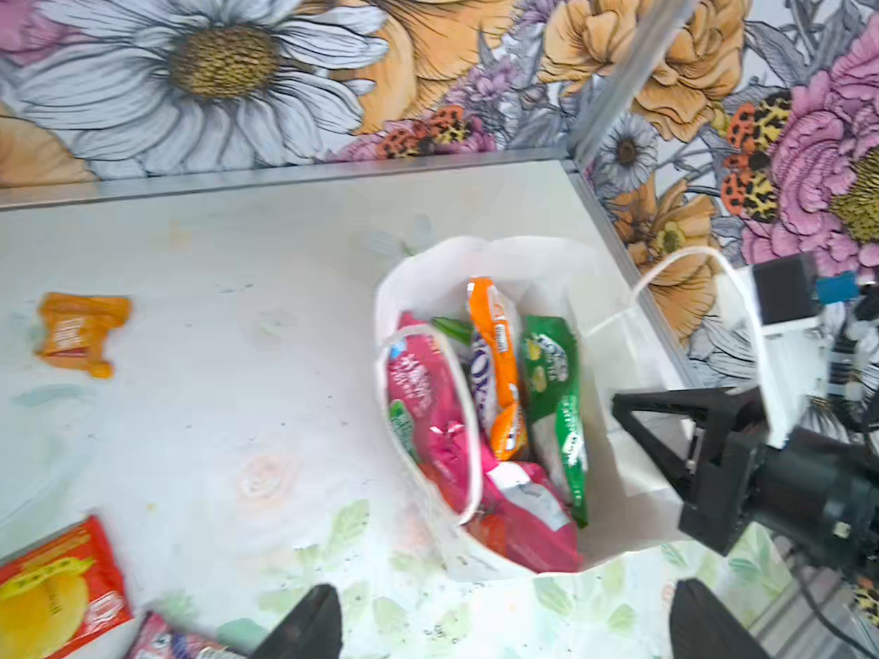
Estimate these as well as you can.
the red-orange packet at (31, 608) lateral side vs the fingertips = Left.
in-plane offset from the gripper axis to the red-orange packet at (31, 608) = 35 centimeters to the left, 23 centimeters down.
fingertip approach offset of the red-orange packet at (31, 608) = 17 centimeters.
